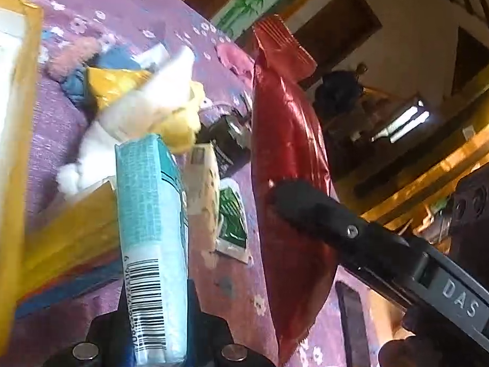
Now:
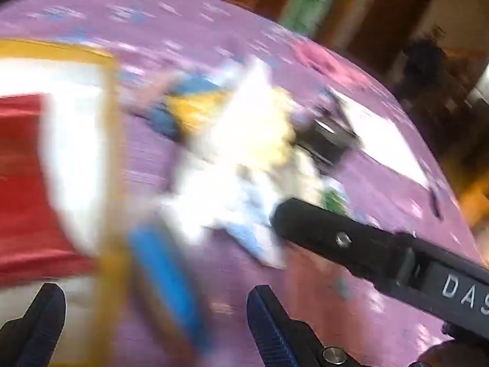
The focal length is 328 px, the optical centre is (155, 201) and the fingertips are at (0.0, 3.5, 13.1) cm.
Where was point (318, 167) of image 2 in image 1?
[219, 165]
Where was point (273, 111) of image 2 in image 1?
[189, 102]
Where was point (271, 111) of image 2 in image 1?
[187, 102]
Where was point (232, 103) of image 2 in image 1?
[149, 86]
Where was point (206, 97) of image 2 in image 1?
[125, 74]
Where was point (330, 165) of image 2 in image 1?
[231, 165]
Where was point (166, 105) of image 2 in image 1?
[83, 74]
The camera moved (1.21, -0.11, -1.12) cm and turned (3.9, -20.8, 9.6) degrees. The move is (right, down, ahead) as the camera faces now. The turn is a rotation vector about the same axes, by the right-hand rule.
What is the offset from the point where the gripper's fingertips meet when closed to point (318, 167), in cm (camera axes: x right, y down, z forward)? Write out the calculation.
Match in image 1: (219, 165)
Lens distortion: too large to triangulate
Estimated depth ~ 31.5 cm
Right of the camera ~ 17.1 cm
Down from the camera ~ -3.5 cm
Offset = (right, down, depth) - fingertips = (17.1, -3.5, 31.5) - (0.0, 3.5, 13.1) = (17.1, -7.0, 18.4) cm
Between the fingers? no
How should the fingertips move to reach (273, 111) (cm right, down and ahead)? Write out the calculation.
Match in image 1: (189, 102)
Lens distortion: too large to triangulate
Estimated depth ~ 28.5 cm
Right of the camera ~ 11.1 cm
Down from the camera ~ -8.4 cm
Offset = (right, down, depth) - fingertips = (11.1, -8.4, 28.5) - (0.0, 3.5, 13.1) = (11.1, -11.9, 15.4) cm
Between the fingers? no
